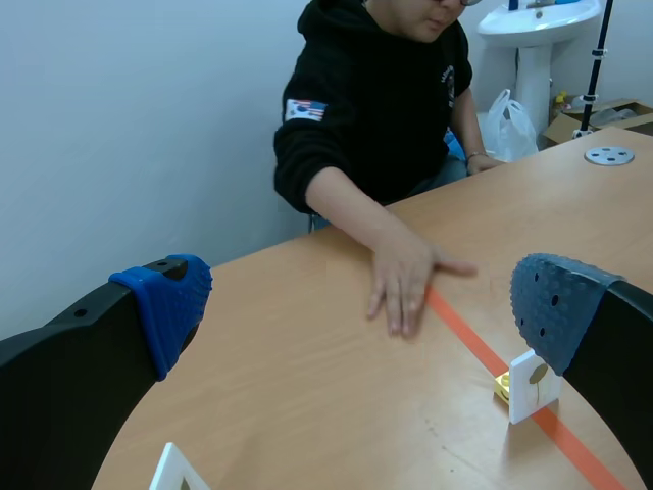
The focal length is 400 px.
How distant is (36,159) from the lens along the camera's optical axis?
0.765 m

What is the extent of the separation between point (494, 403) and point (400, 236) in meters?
0.250

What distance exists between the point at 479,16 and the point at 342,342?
2398mm

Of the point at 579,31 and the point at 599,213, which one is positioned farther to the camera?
the point at 579,31

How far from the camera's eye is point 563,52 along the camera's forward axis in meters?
2.192

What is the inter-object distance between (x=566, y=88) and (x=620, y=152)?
6.357 feet

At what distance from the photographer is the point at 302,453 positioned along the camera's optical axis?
14.91 inches

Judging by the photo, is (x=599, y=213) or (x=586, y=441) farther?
(x=599, y=213)

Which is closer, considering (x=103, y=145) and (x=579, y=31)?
(x=103, y=145)

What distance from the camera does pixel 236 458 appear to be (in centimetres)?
38.7

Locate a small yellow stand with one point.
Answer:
(502, 385)

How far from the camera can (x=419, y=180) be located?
1029 mm

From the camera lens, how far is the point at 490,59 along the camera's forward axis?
2.336 m

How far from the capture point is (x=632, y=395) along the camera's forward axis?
7.9 centimetres

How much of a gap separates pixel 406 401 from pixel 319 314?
0.548ft

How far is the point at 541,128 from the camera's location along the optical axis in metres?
2.221

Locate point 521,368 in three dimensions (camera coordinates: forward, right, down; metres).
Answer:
(0.332, 0.160, 0.096)

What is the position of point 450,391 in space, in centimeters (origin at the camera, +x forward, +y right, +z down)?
(40.3, 12.2, 14.0)
